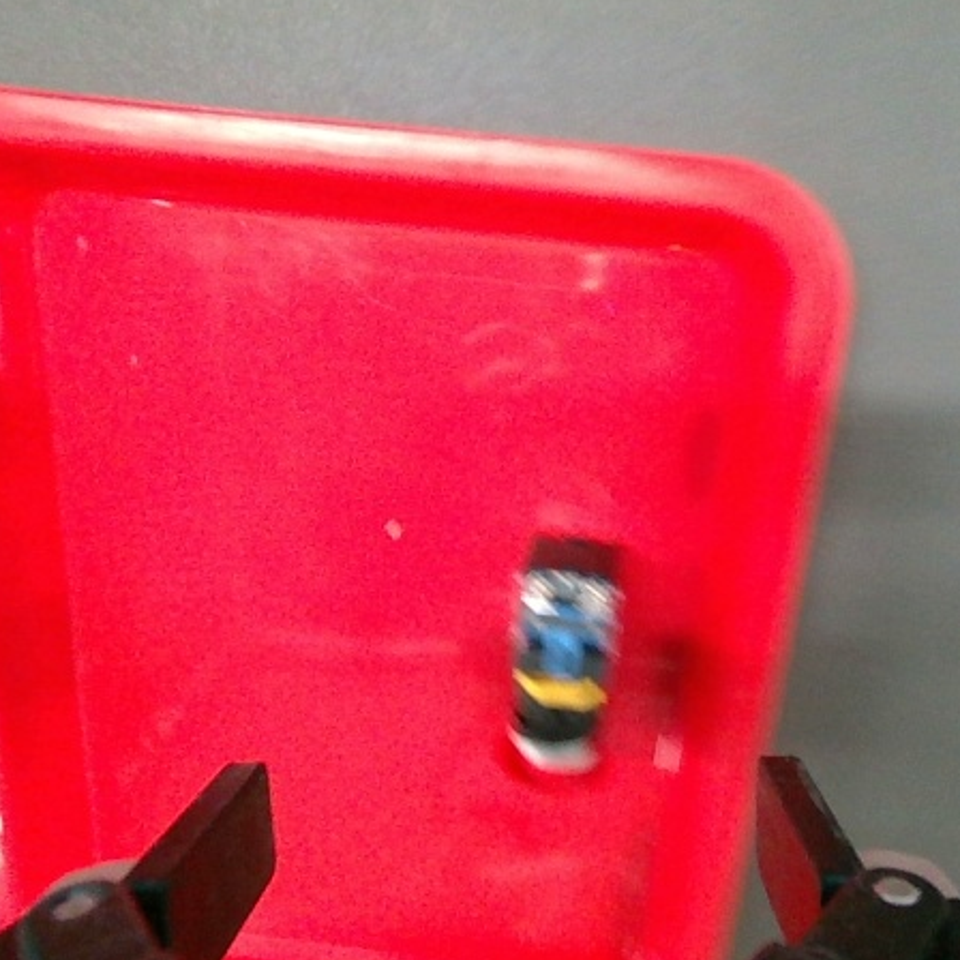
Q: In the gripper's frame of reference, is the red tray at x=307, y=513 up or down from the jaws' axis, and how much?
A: Up 48 millimetres.
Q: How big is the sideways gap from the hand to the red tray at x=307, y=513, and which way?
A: Left 76 millimetres.
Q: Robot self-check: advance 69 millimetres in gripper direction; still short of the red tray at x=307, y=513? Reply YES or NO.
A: YES.
